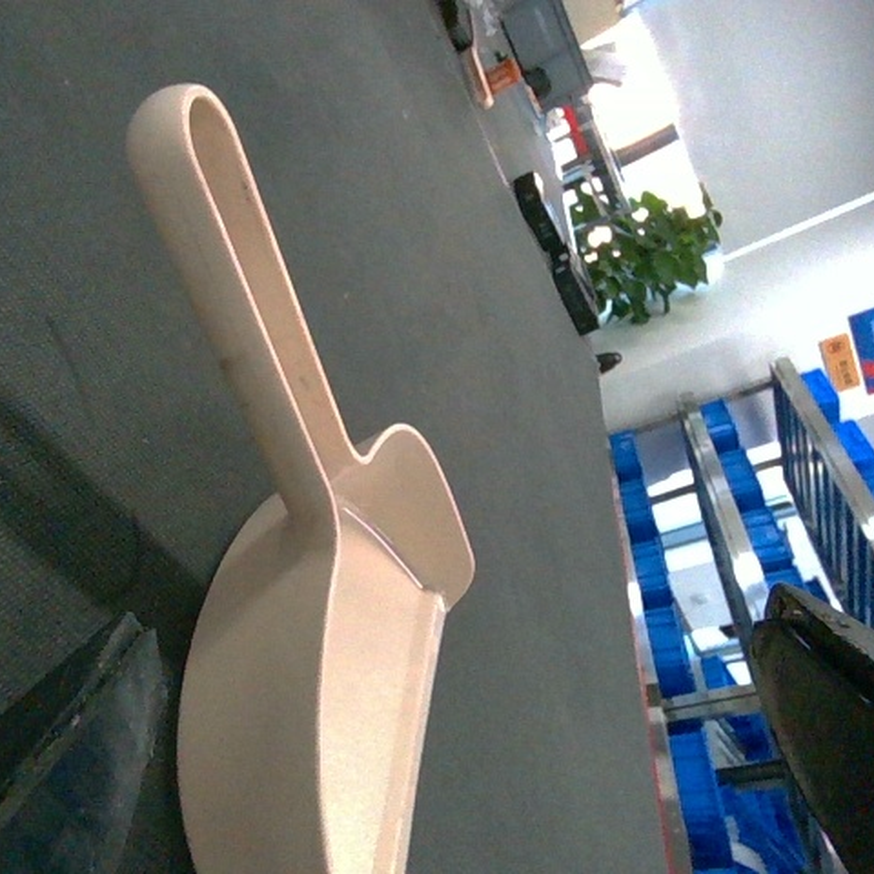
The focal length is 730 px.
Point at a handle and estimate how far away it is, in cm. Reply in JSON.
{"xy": [184, 146], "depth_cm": 16.1}
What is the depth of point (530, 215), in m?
1.351
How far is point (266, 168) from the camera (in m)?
0.405
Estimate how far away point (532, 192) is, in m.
1.336
